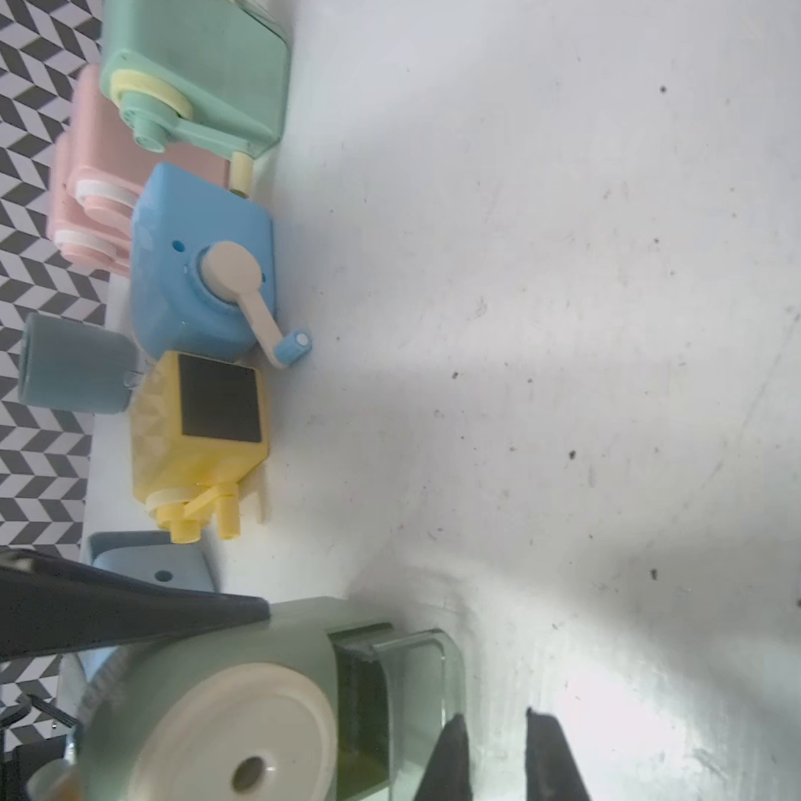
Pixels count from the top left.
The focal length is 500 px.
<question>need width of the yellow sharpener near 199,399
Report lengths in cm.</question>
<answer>6.6 centimetres</answer>
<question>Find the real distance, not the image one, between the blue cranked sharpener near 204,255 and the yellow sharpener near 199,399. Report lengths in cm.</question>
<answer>6.5 centimetres</answer>
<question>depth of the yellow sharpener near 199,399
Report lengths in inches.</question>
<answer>9.1 inches</answer>
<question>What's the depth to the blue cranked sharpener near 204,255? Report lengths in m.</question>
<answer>0.236 metres</answer>
